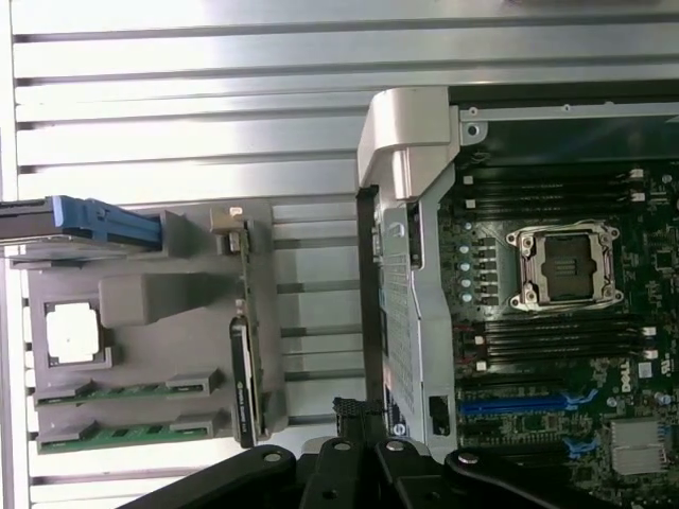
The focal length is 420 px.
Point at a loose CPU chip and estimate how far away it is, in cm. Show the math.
Pixel: (72, 333)
Opposite edges: (70, 303), (75, 362)
Size in pixels = √((75 − 70)² + (362 − 303)²) = 59 px
True size ≈ 5.1 cm
Distance from the camera = focal length × true size / size in pixels = 420 × 5.1 / 59 = 36.3 cm
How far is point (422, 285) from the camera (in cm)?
22.6
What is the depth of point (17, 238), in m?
0.221
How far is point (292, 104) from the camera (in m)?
0.381
